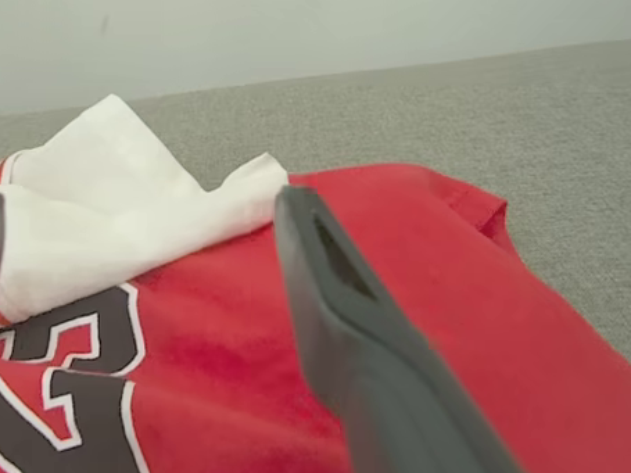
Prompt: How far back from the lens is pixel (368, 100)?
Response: 39.9 cm

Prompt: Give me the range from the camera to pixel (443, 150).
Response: 34.3 cm

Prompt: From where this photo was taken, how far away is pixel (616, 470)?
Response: 15.9 cm

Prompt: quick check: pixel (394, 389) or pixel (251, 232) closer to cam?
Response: Pixel (394, 389)

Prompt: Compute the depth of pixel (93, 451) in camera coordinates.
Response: 18.4 cm

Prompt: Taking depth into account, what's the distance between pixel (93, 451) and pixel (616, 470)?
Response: 12.5 cm

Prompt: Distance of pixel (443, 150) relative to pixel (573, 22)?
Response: 35.6 cm

